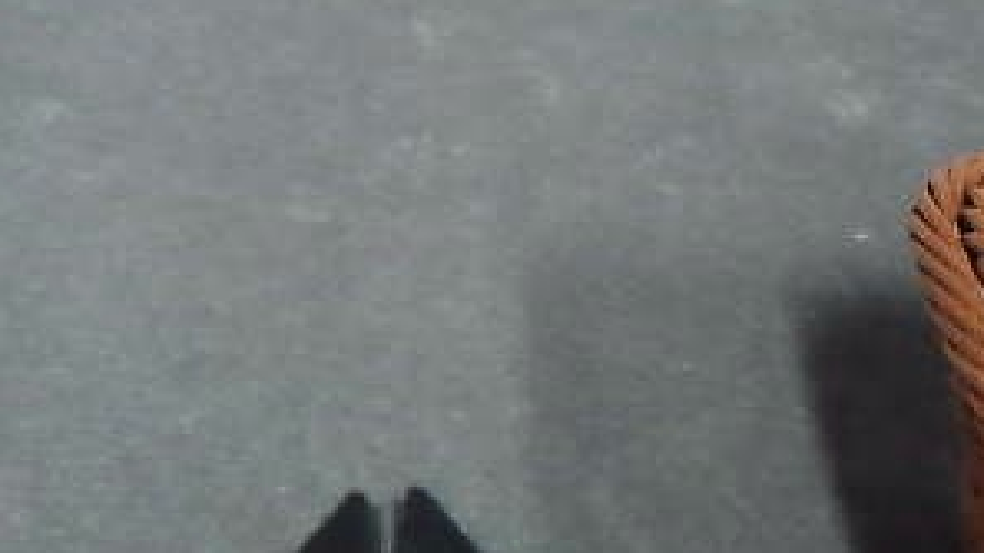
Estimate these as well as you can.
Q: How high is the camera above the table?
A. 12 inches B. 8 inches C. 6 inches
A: B.
